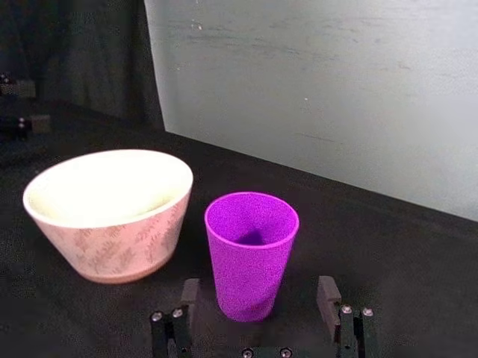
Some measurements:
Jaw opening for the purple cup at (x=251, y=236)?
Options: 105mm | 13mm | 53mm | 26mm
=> 53mm
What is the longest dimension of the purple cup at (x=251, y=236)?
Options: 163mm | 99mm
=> 99mm
